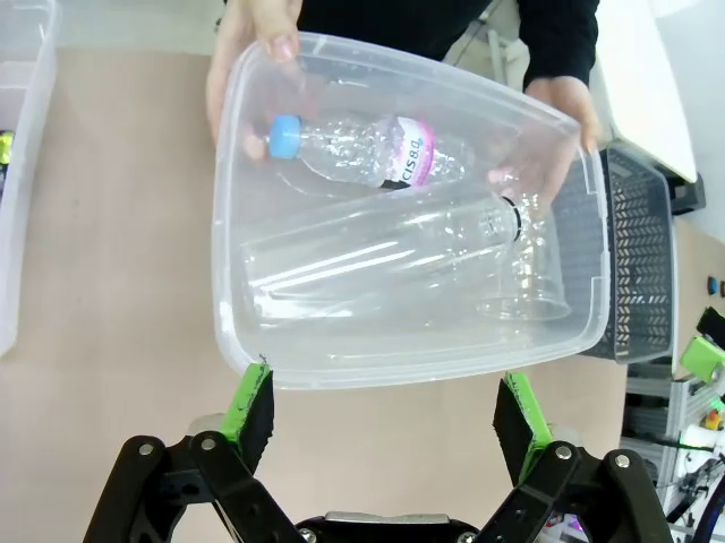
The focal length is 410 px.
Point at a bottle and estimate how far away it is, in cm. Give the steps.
Position in the image: (391, 152)
Opposite edges: (367, 185), (374, 121)
Size in pixels = sqrt((374 - 367)^2 + (185 - 121)^2) = 64 px
Real size ≈ 5.1 cm
Depth = focal length * real size / size in pixels = 410 * 5.1 / 64 = 32.7 cm
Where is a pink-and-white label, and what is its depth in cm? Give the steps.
Position in the image: (411, 166)
Opposite edges: (409, 184), (417, 121)
Size in pixels = sqrt((417 - 409)^2 + (184 - 121)^2) = 64 px
Real size ≈ 5.0 cm
Depth = focal length * real size / size in pixels = 410 * 5.0 / 64 = 32.0 cm
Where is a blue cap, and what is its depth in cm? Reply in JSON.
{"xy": [286, 130], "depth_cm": 27.8}
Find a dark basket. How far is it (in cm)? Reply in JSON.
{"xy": [638, 334], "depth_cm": 60.4}
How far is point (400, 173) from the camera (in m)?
0.30
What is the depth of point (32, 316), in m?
0.29
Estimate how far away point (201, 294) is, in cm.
36.9
